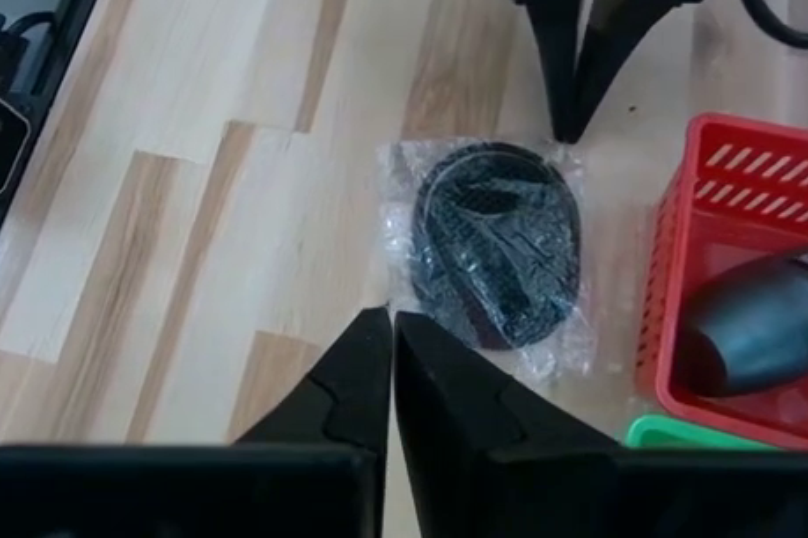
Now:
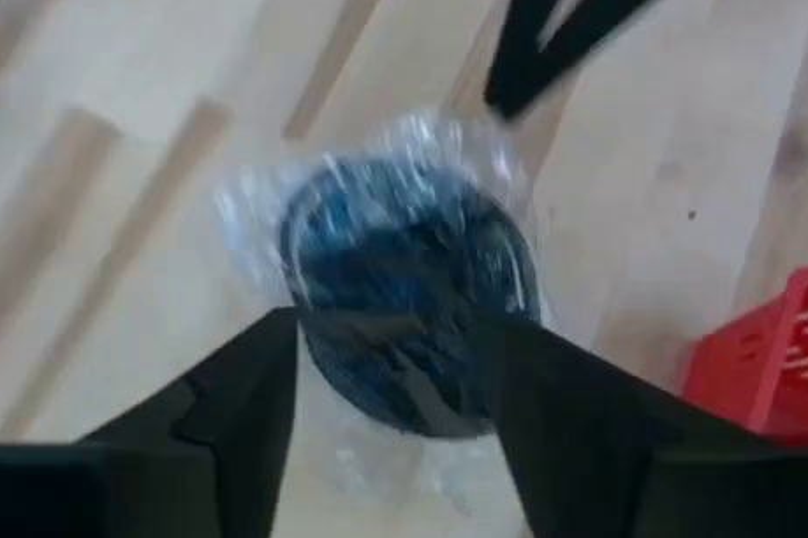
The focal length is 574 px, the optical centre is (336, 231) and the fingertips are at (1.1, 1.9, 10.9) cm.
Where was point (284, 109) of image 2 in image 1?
[291, 114]
